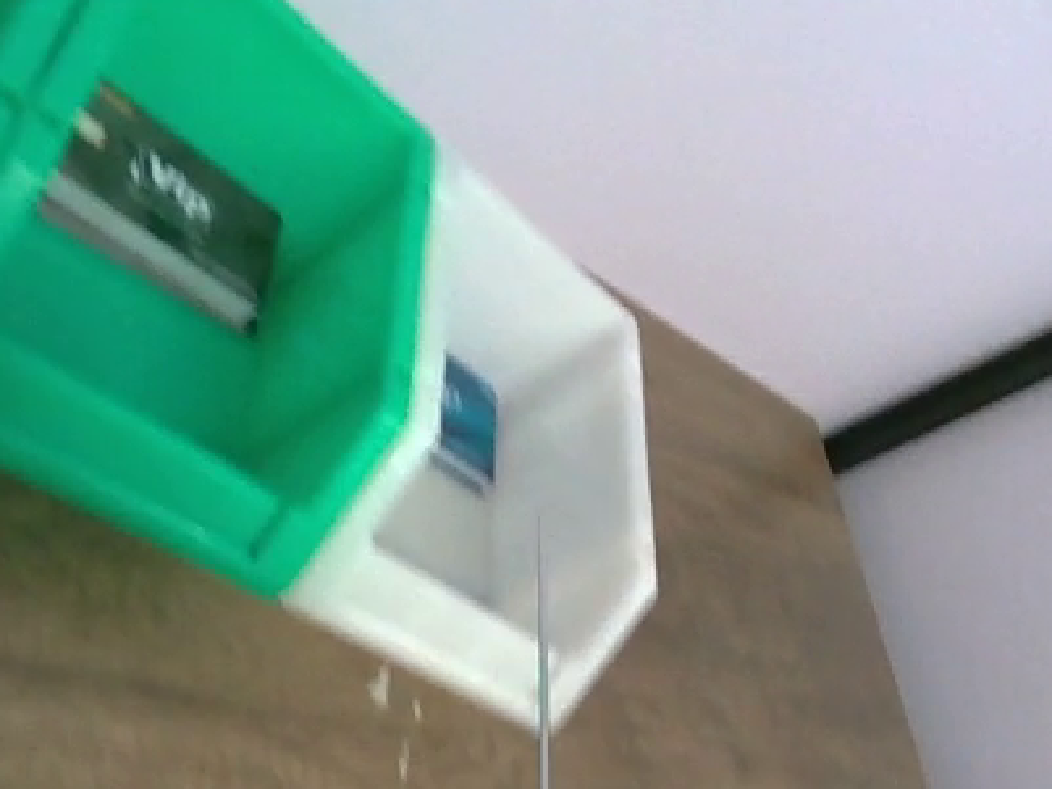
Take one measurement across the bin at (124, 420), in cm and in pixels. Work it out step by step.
Physical size ≈ 11.7 cm
Edges: (16, 149), (411, 388)
Apparent size = sqrt((411 - 16)^2 + (388 - 149)^2) = 462 px
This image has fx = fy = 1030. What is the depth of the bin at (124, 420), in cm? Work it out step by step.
Depth = focal length * physical size / apparent size = 1030 * 11.7 / 462 = 26.1 cm
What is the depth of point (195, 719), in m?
0.30
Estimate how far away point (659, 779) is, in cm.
47.1
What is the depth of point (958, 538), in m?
0.80
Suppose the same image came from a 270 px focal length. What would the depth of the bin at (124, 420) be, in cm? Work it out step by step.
Depth = focal length * physical size / apparent size = 270 * 11.7 / 462 = 6.8 cm
